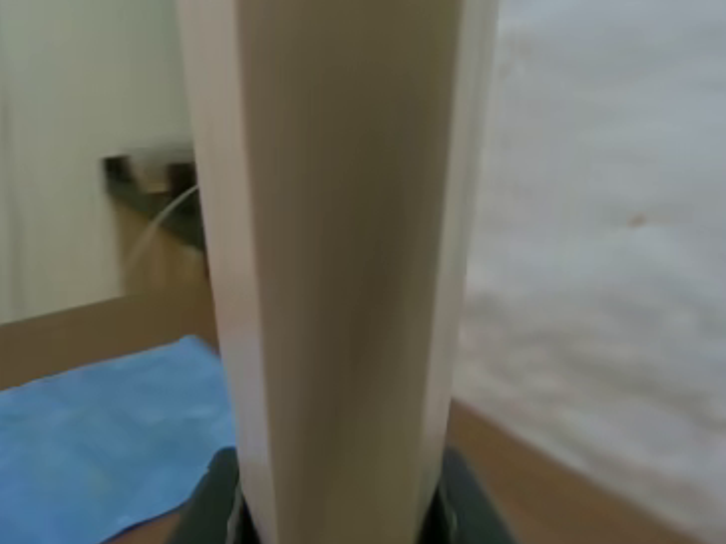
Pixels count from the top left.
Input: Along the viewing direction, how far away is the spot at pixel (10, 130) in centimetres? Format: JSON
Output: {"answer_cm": 156.1}
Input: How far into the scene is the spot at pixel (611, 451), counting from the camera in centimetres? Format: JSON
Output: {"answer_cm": 61.4}
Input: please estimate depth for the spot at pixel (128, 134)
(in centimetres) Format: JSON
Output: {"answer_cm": 176.5}
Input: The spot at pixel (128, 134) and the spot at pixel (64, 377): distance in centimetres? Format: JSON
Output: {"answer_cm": 113.7}
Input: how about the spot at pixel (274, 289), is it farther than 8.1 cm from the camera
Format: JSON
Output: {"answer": false}
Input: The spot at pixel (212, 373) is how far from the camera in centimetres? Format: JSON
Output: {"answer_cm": 80.4}
